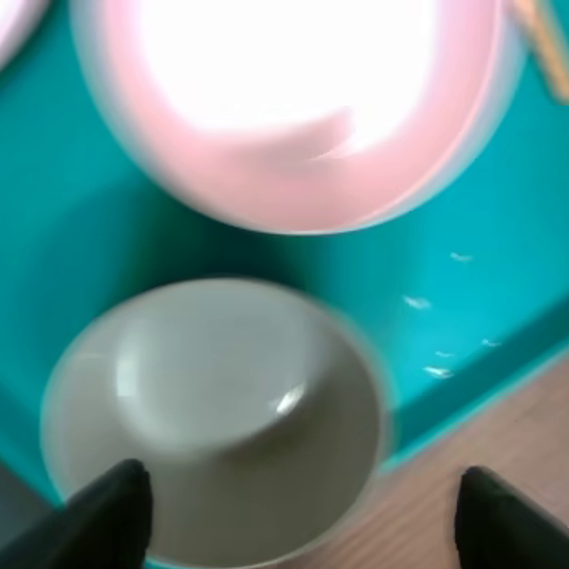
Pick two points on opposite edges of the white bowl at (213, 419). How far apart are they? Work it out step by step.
Actual size ≈ 12.3 cm
Edges: (97, 320), (339, 521)
Size in pixels = √((339 − 97)² + (521 − 320)²) = 315 px
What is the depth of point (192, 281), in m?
0.216
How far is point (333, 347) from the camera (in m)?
0.218
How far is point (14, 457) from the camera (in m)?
0.224
